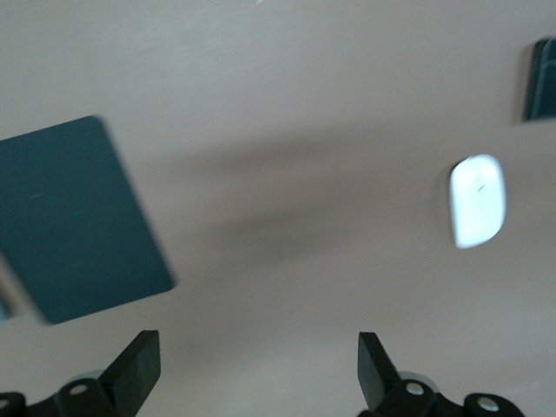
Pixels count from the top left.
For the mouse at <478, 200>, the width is 6.6 cm.
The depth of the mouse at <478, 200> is 39.8 cm.
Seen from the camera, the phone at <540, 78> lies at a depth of 35.9 cm.
